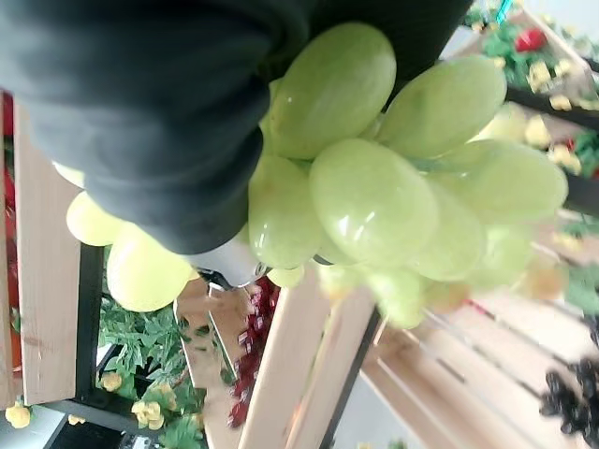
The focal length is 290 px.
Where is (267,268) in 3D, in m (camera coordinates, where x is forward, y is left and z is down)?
(0.101, 0.006, 0.010)

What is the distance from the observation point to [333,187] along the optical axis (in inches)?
2.74

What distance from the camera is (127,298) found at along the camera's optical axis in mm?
100

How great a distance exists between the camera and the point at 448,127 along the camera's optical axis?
0.085 m

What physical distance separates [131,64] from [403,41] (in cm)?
6.8

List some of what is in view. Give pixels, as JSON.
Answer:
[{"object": "grapes", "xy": [374, 186]}]

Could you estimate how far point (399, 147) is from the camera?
0.092 m

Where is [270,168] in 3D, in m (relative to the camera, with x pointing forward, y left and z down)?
(0.081, 0.004, -0.019)

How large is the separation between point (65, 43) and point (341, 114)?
58mm

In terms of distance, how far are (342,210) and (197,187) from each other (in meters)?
0.032

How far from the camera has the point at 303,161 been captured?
89 millimetres

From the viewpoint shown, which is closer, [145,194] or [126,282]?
[145,194]

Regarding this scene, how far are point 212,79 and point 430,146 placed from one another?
0.068 meters

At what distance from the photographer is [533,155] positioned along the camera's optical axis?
0.273 ft

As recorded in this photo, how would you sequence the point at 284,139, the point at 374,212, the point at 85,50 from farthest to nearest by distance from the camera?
the point at 284,139 → the point at 374,212 → the point at 85,50

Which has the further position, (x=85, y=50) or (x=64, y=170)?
(x=64, y=170)

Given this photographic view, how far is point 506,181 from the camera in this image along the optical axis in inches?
3.24

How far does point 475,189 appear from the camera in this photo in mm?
85
